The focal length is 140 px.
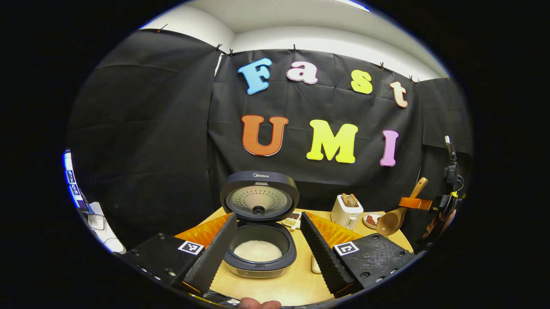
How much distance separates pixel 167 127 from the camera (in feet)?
1.999

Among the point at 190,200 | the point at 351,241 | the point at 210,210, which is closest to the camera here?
the point at 351,241

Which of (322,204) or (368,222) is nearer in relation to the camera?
(368,222)

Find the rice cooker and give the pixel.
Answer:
(259, 253)

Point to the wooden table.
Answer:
(283, 286)

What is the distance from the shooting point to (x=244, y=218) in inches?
15.99

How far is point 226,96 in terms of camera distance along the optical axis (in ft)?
2.856

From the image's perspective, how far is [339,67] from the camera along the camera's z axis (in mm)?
699

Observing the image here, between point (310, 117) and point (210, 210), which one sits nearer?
point (310, 117)

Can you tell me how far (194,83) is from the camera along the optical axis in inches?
26.89

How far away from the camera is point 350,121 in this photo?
2.531 ft

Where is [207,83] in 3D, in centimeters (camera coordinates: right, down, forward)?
(-47.9, -60.0, 77.8)

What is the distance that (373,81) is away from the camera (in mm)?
661

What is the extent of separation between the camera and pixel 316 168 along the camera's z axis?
2.810 feet

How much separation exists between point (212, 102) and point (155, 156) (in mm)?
578

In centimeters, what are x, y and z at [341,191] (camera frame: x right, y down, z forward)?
(46.1, 27.0, 82.8)

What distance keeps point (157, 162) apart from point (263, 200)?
0.683 metres

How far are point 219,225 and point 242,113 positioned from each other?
2.958ft

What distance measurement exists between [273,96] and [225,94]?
0.352 metres
